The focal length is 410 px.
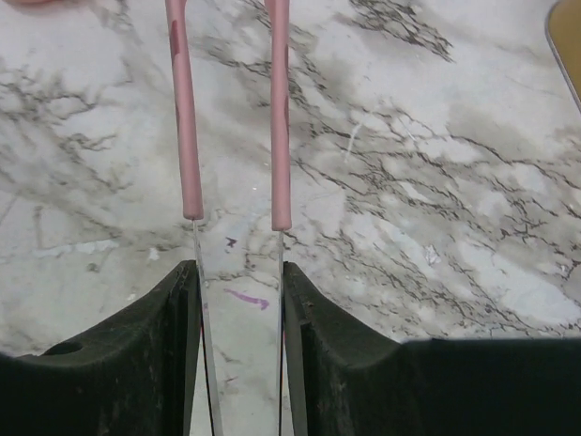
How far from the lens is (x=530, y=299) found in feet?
0.782

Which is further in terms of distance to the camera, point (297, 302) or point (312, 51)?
point (312, 51)

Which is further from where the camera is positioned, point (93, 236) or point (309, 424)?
point (93, 236)

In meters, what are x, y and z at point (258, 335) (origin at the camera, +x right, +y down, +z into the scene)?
(-0.019, 0.067, 0.232)

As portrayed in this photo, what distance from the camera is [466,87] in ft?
0.817

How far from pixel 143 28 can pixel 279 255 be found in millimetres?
164

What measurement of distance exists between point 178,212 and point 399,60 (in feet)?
0.525

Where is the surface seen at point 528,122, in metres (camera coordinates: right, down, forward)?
(0.138, -0.055, 0.248)

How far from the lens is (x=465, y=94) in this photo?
24.9cm

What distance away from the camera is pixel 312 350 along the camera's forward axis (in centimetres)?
7.2

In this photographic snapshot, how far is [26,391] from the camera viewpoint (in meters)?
0.038

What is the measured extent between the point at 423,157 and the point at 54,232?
0.224 meters

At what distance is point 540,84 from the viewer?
25.0 cm

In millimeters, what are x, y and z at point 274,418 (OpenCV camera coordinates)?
(-9, 113, 228)

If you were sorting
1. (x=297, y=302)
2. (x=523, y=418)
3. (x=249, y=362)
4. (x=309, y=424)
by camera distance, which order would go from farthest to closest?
1. (x=249, y=362)
2. (x=297, y=302)
3. (x=309, y=424)
4. (x=523, y=418)

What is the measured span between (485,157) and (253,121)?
137mm

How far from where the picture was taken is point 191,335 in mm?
114

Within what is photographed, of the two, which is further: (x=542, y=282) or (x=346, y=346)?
(x=542, y=282)

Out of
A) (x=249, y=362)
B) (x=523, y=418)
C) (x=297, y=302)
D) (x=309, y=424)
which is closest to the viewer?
(x=523, y=418)

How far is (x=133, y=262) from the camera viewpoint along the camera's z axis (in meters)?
0.234

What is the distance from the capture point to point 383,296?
0.236 metres

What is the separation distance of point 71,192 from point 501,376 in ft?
0.833

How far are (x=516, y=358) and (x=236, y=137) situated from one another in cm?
22.2
